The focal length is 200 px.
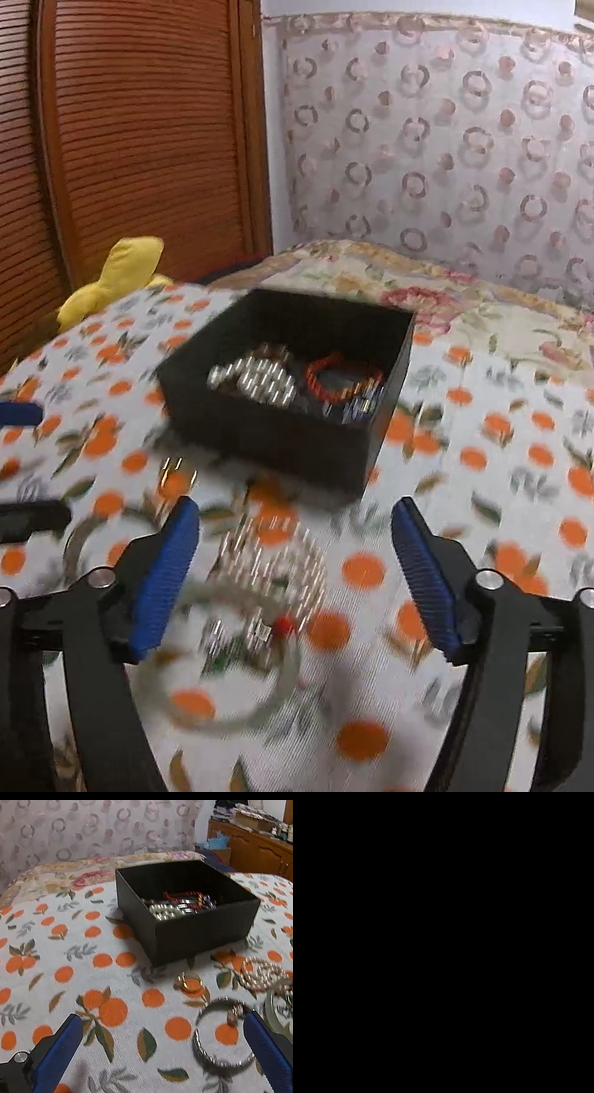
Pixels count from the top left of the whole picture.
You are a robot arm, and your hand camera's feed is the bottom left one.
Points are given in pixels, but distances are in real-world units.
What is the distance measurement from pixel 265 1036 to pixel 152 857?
4.556ft

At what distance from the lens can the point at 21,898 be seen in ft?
2.734

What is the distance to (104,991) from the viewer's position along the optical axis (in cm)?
17.4

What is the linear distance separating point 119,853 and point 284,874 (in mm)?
1582

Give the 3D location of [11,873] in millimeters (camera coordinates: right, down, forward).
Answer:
(-1423, -775, 1642)

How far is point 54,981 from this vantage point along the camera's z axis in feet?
0.592

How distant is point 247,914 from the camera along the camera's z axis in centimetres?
19.4

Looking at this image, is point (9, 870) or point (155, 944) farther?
point (9, 870)

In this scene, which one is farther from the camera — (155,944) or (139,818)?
(139,818)

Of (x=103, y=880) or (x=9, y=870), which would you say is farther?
(x=9, y=870)

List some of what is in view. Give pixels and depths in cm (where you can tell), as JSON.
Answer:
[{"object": "black open box", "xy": [197, 935], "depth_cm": 18.4}, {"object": "wooden cabinet", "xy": [278, 858], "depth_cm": 120.5}, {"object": "cloth", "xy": [131, 1062], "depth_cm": 12.7}, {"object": "pearl bracelet", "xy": [258, 974]}, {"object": "gold ring", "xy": [190, 983]}, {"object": "silver bangle", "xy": [224, 1036]}]

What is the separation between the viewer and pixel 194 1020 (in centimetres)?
15.2

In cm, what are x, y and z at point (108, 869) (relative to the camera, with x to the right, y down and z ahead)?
(-23.3, -46.6, 114.0)

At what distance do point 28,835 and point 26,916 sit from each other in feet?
6.147

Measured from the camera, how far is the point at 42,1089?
57 millimetres

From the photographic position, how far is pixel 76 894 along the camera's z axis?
12.18 inches

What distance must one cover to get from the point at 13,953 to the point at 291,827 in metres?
2.090

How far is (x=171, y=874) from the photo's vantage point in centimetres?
26.9
